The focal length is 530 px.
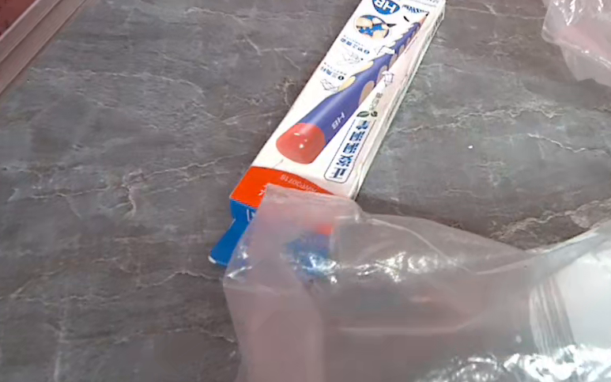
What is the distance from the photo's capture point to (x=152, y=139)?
293mm

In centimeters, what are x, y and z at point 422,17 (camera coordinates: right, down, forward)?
(7.4, -10.3, 32.3)

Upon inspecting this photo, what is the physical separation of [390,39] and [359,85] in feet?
0.141

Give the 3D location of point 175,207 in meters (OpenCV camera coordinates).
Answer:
(-0.054, 0.005, 0.272)

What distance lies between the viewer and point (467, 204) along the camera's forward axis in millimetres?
267

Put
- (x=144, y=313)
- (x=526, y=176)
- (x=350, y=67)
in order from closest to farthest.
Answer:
1. (x=144, y=313)
2. (x=526, y=176)
3. (x=350, y=67)

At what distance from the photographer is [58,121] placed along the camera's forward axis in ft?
0.985

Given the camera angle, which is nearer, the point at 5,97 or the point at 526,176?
the point at 526,176

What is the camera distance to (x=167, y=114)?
301 millimetres

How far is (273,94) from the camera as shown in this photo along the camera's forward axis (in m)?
0.308

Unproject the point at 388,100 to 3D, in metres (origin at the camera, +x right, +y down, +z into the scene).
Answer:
(0.046, -0.046, 0.285)

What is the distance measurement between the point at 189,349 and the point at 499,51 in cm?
23.8

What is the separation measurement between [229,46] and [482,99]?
152 millimetres

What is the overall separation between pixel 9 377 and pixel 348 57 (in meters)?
0.194

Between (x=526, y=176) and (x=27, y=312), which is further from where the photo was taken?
(x=526, y=176)

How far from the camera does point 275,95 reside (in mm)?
308

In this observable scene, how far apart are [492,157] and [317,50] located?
0.123 m

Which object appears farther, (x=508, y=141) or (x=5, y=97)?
(x=5, y=97)

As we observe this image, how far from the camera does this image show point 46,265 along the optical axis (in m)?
0.260

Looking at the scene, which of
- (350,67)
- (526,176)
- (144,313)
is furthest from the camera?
(350,67)

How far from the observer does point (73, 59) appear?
0.324m

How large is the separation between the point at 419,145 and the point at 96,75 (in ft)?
0.569

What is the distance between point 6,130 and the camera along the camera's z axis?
0.980ft
